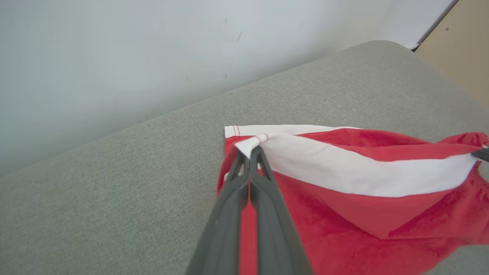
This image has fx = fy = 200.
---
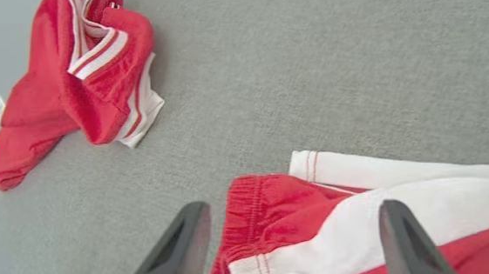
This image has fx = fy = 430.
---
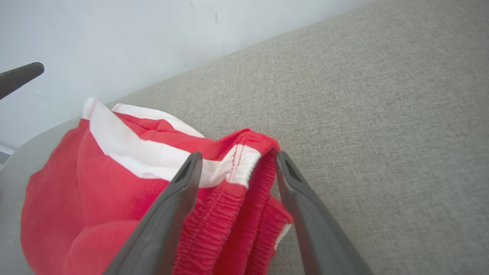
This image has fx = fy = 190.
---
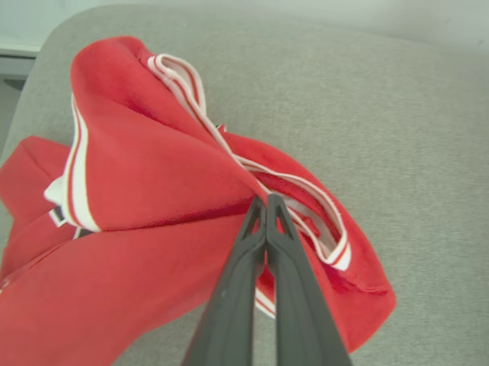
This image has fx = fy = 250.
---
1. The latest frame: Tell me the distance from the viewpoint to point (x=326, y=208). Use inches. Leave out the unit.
6.2
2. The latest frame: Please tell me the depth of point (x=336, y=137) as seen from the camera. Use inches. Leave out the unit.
7.4
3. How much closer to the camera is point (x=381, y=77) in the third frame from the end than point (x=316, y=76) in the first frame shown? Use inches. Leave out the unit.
3.4
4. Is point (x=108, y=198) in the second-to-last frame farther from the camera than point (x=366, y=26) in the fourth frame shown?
No.
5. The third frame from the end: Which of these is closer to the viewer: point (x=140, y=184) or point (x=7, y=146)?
point (x=140, y=184)
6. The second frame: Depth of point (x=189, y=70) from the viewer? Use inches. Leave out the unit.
14.7
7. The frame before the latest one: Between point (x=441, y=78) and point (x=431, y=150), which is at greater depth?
point (x=441, y=78)
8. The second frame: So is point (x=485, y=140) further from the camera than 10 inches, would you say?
No.
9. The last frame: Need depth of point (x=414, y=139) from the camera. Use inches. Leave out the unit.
7.3
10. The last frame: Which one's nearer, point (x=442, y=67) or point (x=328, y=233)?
point (x=328, y=233)
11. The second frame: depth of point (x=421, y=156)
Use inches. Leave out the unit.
8.4
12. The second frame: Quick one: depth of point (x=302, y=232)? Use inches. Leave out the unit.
7.7
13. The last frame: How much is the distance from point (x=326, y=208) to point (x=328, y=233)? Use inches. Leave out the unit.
0.6
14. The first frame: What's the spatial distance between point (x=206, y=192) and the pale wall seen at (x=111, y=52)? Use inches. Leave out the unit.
9.4
